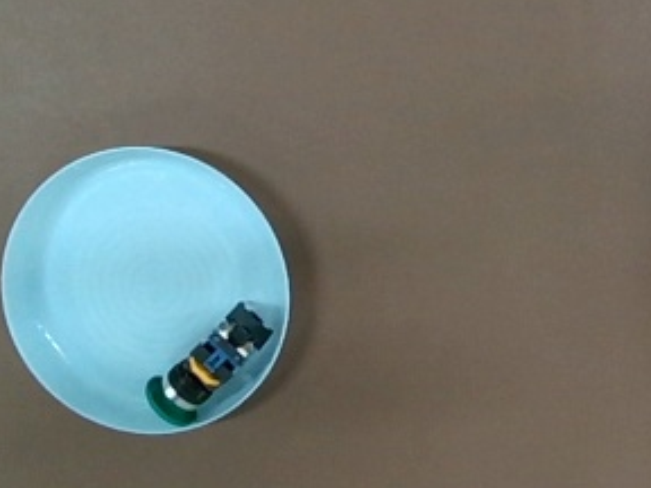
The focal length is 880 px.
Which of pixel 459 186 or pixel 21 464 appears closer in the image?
pixel 459 186

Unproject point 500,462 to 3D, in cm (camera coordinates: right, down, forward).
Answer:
(11.5, 14.2, 57.1)

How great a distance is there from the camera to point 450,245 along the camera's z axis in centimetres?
55.2

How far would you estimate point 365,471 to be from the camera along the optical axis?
593 mm

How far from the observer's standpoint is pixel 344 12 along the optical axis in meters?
0.540

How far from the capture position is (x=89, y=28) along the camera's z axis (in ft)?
1.902

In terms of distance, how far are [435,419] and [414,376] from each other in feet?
0.103

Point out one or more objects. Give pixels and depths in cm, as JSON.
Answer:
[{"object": "blue plate", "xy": [98, 279], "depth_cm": 60.7}]

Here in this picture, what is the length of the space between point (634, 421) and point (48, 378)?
1.243 ft

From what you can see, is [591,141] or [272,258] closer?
[591,141]

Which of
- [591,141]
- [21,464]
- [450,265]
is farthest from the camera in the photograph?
[21,464]

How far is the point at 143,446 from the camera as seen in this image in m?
0.625

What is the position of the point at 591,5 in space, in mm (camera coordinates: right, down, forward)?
(160, -145, 505)

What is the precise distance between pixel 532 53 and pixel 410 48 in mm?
76

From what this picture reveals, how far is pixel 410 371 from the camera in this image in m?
0.573

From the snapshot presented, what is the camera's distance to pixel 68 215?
1.980ft

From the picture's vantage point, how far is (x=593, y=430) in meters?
0.553

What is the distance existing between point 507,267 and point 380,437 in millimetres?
140
